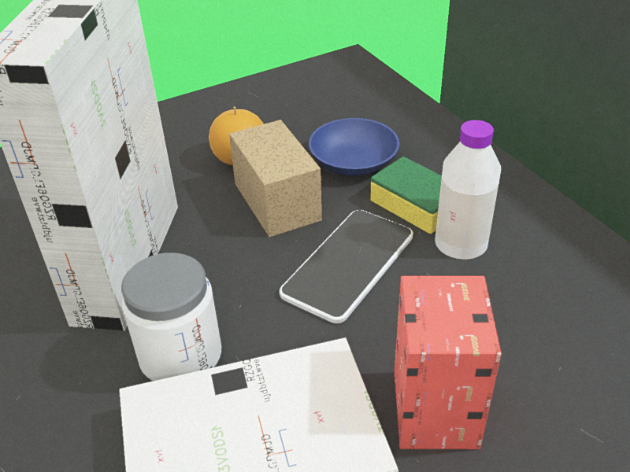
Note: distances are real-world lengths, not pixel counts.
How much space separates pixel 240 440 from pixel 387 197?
0.35 m

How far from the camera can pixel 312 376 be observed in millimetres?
606

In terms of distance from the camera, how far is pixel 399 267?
74.9cm

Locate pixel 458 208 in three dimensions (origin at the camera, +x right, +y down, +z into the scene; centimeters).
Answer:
(14.2, -2.8, 71.5)

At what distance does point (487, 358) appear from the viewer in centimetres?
51.1

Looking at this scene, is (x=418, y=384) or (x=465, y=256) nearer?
(x=418, y=384)

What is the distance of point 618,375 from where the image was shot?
2.095ft

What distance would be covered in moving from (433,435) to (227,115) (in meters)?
0.46

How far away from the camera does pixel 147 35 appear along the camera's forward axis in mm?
2737

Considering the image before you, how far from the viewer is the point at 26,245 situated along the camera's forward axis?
0.79 meters

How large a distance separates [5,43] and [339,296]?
1.208ft

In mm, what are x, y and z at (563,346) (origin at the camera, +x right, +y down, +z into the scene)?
(229, 102, 665)

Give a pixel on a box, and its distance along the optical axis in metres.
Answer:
(444, 362), 0.515 metres

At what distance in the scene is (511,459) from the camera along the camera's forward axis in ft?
1.90

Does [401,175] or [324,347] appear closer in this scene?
[324,347]

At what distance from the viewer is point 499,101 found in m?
1.17

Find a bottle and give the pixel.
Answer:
(468, 193)

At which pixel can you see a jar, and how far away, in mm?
(171, 315), 584 mm

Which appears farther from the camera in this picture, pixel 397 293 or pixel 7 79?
pixel 397 293

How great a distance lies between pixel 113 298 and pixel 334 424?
0.24 m
